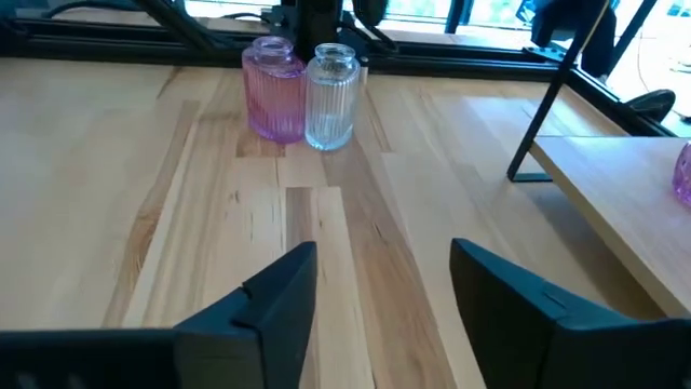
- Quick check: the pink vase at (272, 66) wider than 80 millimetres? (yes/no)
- no
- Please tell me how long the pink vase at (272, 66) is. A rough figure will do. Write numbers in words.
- eighty-eight millimetres
